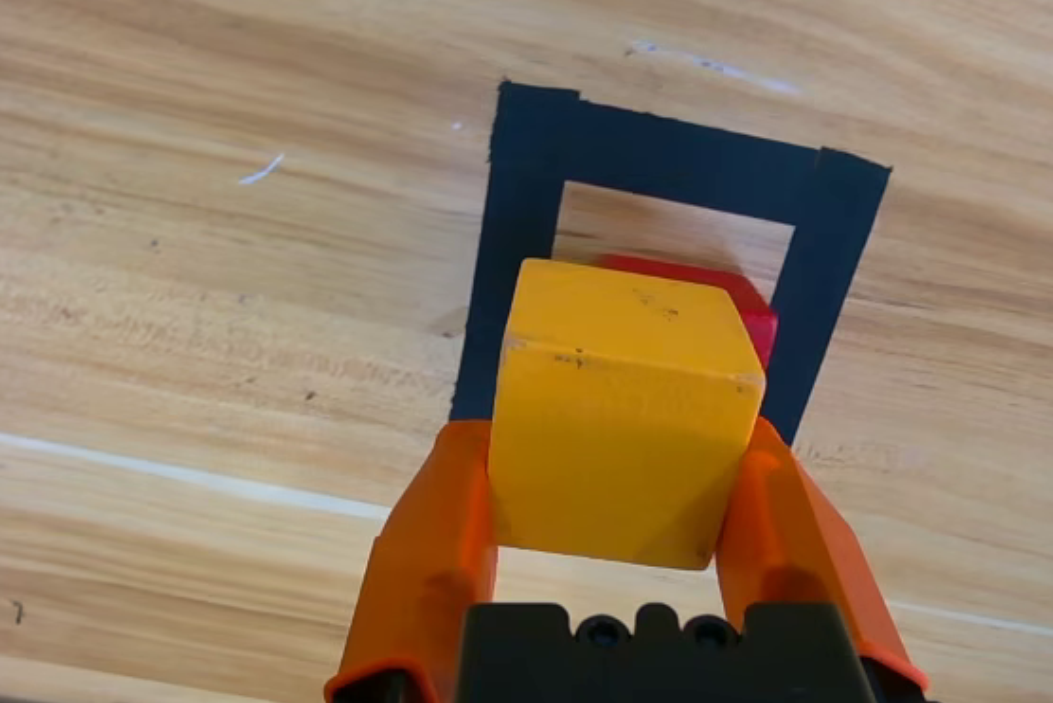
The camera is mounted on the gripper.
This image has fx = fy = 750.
> From this vantage point, how far off is the yellow cube?
A: 1.190 m B: 0.544 m C: 0.113 m D: 0.248 m
C
> teleop here, will the yellow cube fit between the pads at 0.017 m open?
A: No B: Yes
A
